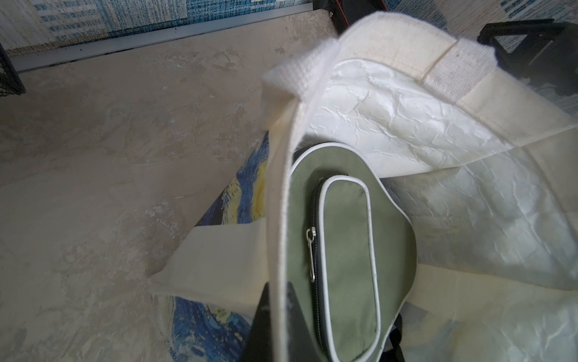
> the camera and the olive green paddle cover @ (343, 250) more than 9.5 cm apart? Answer yes or no.
yes
> Give the depth of the point at (170, 180) relative to the camera. (Unit: centimetres)
29.0 cm
> What's the z-distance of the point at (229, 32) from the camera in centimetres?
37.9 cm
> What depth does the camera see the point at (82, 318) at in centimetres?
23.0 cm
> Need the farther of the point at (289, 325) and the point at (383, 282) from the camera.
the point at (383, 282)
> depth from camera for the point at (353, 336)
(Unit: centimetres)
19.1 cm
> Estimate depth: the point at (357, 101). (Unit: centimetres)
17.0 cm
